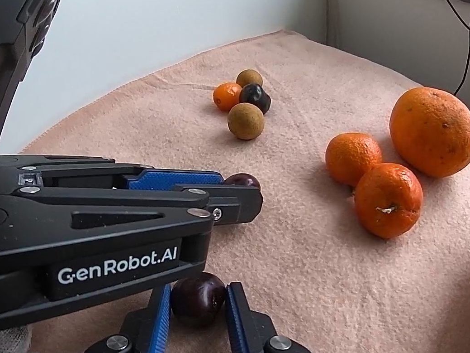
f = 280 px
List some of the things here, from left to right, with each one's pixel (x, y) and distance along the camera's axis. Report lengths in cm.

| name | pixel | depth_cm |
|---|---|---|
| orange fruit | [226, 95] | 21.8 |
| brown longan fruit | [246, 121] | 18.1 |
| brown longan fruit | [248, 76] | 22.6 |
| orange fruit | [348, 156] | 14.2 |
| orange fruit | [388, 198] | 11.4 |

